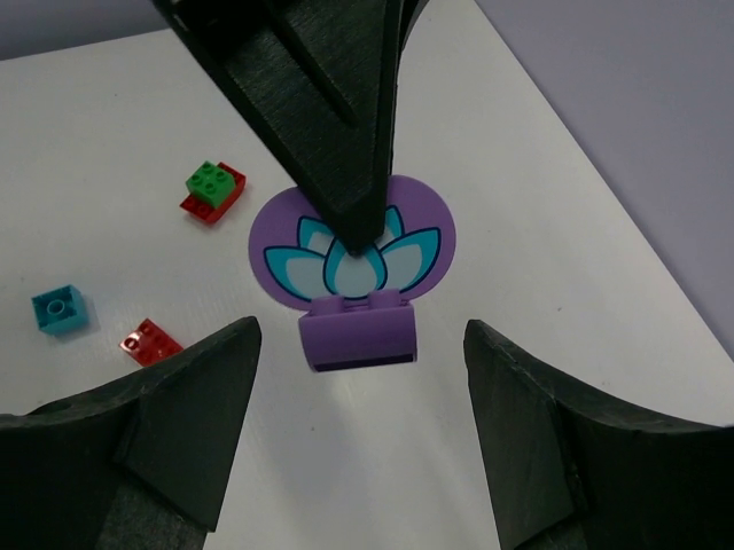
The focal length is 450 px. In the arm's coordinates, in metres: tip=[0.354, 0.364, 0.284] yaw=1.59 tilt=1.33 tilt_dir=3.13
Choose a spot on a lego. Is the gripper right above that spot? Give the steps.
Lego: at (353, 275)
Spot straight below the gripper: (360, 328)
Gap right in the picture ≈ -0.004 m
Gap up in the picture ≈ 0.010 m
Picture right, in the arm's axes = (cos(yaw), sin(yaw)) = (cos(1.59), sin(1.59)) = (-0.019, 1.000)
Picture up, in the arm's axes = (-sin(yaw), cos(yaw)) = (-1.000, -0.019)
Move = gap right × picture right + gap up × picture up = -0.004 × (-0.019, 1.000) + 0.010 × (-1.000, -0.019) = (-0.010, -0.004) m
Goal = tip + move = (0.354, 0.364) + (-0.010, -0.004) = (0.344, 0.360) m
Length of the move = √((-0.010)² + (-0.004)²) = 0.011 m
Lined up (within 0.02 m)? 0.011 < 0.02, so yes
